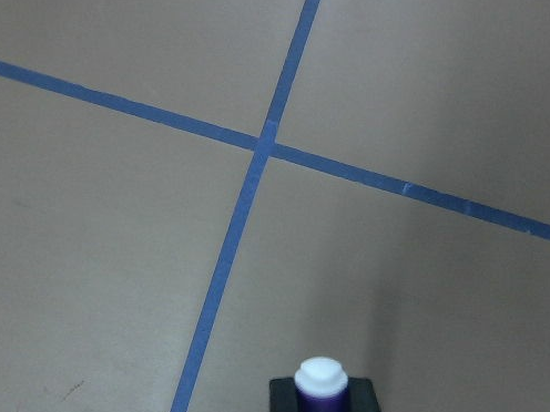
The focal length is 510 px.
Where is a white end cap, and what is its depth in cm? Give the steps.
Position in the image: (319, 379)
Endpoints: (294, 377), (347, 377)
Span in pixels = 347 − 294 = 53 px
True span ≈ 1.5 cm
Depth = focal length × true span / span in pixels = 510 × 1.5 / 53 = 14.4 cm
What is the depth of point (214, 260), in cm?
34.1
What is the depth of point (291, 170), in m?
0.35
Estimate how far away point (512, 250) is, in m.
0.34
